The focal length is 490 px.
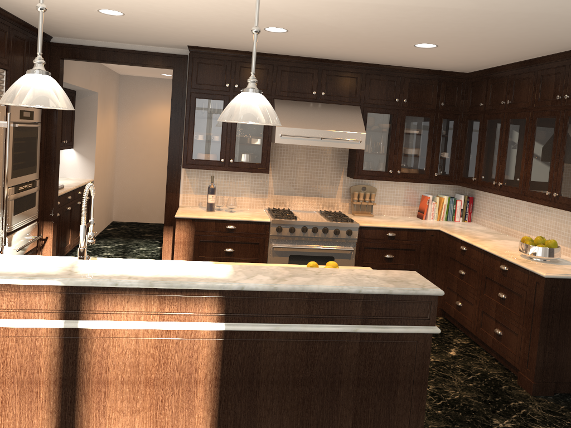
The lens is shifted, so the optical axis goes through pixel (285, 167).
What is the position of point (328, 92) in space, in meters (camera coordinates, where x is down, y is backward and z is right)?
(-0.80, -5.25, 0.45)

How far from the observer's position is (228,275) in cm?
230

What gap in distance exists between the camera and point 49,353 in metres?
2.11

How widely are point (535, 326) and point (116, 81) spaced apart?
23.3ft

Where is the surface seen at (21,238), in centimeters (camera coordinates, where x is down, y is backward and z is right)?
(66, -457, -245)

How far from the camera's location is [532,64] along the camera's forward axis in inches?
171

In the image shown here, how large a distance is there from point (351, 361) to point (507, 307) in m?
2.26

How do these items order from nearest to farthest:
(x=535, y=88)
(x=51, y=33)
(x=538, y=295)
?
(x=538, y=295)
(x=535, y=88)
(x=51, y=33)

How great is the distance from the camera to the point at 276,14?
3.42 metres

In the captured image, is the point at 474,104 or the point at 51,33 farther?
the point at 474,104

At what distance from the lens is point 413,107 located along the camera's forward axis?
17.7 ft

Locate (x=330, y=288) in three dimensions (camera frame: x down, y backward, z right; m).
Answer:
(0.55, -2.24, 0.21)

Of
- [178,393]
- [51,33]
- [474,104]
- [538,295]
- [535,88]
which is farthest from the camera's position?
[474,104]

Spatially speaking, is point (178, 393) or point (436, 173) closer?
point (178, 393)

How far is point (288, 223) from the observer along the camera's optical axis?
490 centimetres

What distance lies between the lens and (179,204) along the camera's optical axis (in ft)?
17.7

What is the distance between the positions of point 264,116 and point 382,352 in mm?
1248

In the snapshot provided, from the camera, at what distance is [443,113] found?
5443 mm

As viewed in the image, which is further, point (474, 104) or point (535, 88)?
point (474, 104)

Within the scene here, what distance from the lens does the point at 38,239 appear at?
509 cm

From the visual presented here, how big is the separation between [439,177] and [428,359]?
134 inches

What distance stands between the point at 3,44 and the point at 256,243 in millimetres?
2837

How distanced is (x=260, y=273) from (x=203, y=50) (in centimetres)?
323
